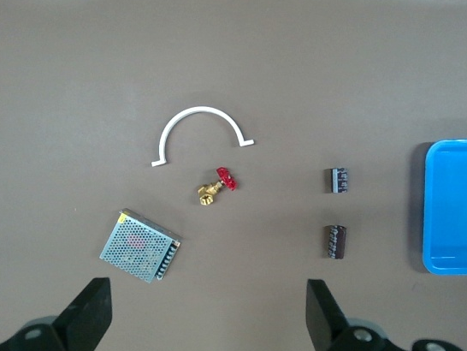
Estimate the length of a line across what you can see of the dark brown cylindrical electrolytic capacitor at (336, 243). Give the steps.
True size ≈ 6.6 cm
Endpoints: (335, 258), (339, 225)
Size in the image = √((339 − 335)² + (258 − 225)²) = 33 px
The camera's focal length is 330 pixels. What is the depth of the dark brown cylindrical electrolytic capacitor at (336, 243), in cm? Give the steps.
Depth = focal length × true size / size in the image = 330 × 6.6 / 33 = 66.0 cm
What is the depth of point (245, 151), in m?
0.655
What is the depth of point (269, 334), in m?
0.683
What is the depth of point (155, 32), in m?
0.637
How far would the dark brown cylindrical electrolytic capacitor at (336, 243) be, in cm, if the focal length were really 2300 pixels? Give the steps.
Depth = focal length × true size / size in the image = 2300 × 6.6 / 33 = 460.0 cm
